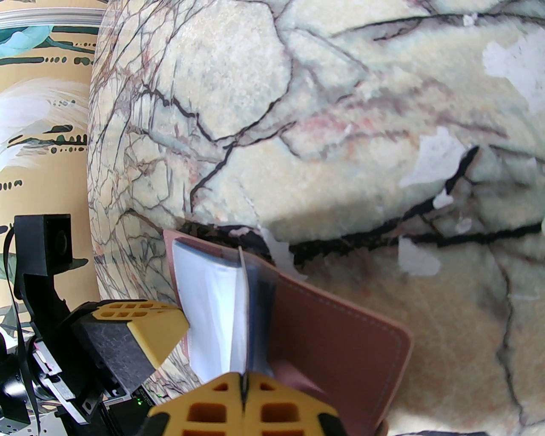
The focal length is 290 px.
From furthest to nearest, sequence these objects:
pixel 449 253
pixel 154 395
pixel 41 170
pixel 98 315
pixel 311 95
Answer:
pixel 41 170
pixel 154 395
pixel 98 315
pixel 311 95
pixel 449 253

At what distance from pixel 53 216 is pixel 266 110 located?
151 millimetres

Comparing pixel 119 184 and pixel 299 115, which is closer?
pixel 299 115

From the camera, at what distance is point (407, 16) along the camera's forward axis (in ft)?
0.20

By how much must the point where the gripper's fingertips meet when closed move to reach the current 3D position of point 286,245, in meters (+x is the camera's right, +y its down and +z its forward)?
(0.014, -0.039, 0.026)

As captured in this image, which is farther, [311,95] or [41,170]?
[41,170]

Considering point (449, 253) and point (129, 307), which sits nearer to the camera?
point (449, 253)

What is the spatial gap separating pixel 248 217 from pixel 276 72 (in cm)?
6.6

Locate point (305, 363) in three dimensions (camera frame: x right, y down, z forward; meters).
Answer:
(0.022, 0.054, 0.096)

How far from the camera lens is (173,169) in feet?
0.61

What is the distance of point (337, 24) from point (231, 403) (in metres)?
0.13

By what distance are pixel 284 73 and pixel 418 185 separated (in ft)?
0.23

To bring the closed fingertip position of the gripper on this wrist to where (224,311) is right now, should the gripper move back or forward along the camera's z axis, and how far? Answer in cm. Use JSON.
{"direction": "forward", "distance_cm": 3.9}

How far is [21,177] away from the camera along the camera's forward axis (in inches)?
17.30

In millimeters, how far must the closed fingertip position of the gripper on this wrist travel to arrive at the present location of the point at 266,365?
31

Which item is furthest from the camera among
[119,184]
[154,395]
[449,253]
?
[154,395]

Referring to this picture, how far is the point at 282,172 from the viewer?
113mm

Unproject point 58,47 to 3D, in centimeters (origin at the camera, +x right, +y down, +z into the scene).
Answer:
(-42.8, -39.5, 43.7)

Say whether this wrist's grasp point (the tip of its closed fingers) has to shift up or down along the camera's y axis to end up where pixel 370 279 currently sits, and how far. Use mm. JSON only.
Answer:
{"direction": "up", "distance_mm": 29}

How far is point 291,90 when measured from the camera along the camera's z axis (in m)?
0.10

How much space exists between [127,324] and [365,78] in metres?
0.17

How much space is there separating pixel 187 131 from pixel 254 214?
0.07 metres

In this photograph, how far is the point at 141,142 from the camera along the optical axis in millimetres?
228

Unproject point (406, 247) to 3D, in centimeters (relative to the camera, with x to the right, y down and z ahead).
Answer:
(4.9, 0.8, 7.7)

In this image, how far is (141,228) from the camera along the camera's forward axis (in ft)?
0.80

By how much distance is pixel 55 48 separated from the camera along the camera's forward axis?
1.419 ft

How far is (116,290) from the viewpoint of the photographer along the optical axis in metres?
0.37
